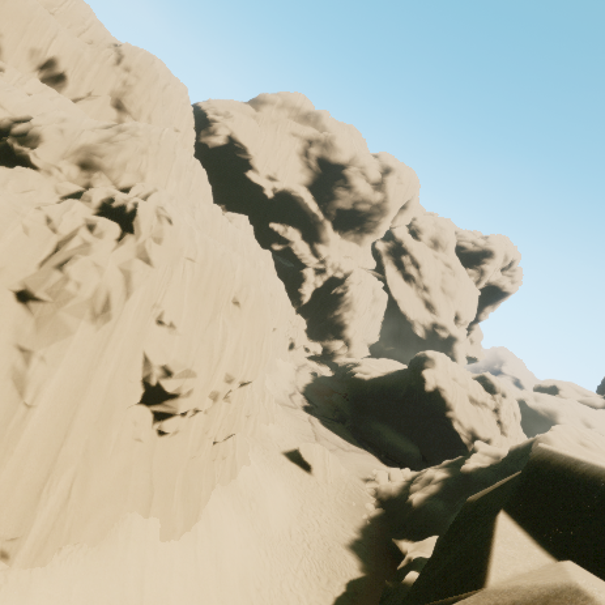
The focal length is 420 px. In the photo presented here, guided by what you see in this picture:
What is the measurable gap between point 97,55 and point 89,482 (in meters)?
40.9

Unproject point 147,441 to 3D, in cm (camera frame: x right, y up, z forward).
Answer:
(-546, -490, 1583)

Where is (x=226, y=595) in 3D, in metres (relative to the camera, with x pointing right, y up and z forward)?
(-2.61, -10.43, 15.90)

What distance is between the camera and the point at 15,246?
51.4 ft

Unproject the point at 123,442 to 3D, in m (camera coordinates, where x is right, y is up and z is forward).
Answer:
(-6.02, -4.72, 15.21)

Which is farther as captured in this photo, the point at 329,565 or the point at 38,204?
the point at 329,565

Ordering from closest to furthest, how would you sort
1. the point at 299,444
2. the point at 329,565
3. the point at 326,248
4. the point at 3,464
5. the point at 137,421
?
1. the point at 3,464
2. the point at 137,421
3. the point at 329,565
4. the point at 299,444
5. the point at 326,248

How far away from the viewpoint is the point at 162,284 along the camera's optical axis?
1666 centimetres

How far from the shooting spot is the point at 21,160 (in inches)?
853

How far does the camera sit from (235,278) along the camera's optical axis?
1985 centimetres

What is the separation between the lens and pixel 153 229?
1829cm

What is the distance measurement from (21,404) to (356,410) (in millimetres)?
39224

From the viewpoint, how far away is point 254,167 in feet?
210

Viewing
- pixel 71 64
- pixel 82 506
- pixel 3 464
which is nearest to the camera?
pixel 3 464

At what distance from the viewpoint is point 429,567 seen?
2179 millimetres

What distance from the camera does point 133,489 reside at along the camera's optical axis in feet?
47.8

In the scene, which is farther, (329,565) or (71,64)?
(71,64)

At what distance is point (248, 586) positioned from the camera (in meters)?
17.3

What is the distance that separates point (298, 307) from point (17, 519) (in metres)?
53.6

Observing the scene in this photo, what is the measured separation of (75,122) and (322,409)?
112 feet

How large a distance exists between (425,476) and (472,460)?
3.56 meters

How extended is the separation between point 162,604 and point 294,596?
7.23 m

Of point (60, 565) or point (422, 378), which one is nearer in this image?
point (60, 565)
